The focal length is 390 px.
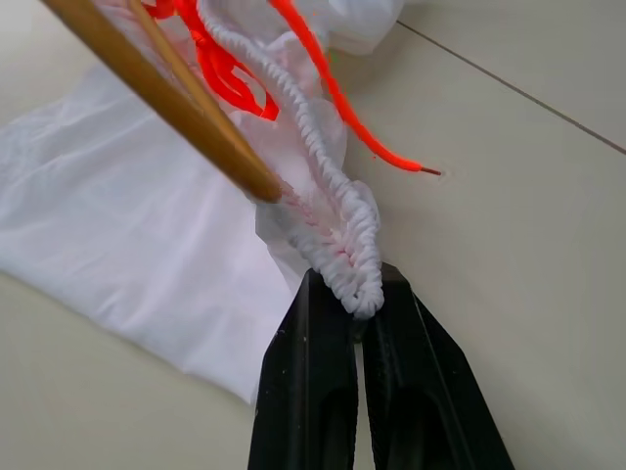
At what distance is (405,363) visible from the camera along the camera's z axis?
61 mm

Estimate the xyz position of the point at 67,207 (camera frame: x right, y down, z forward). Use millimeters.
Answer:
(-146, -17, 232)

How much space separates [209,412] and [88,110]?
21.7 centimetres

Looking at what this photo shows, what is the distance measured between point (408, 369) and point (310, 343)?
16 mm

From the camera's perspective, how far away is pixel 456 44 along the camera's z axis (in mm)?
269

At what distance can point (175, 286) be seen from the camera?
19.3 cm

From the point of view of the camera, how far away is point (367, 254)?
0.241ft

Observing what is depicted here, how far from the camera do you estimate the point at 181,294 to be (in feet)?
0.62

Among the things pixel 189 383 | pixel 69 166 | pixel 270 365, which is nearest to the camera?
pixel 270 365

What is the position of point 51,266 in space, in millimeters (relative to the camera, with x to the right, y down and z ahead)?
(-142, 18, 211)

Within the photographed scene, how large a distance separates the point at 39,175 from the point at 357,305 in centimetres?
25.0

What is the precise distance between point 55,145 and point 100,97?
0.04m

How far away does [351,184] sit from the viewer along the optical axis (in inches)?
3.34

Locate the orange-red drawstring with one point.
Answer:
(335,95)

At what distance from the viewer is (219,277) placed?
19.6cm

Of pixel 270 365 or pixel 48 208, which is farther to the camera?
pixel 48 208

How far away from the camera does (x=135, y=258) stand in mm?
207
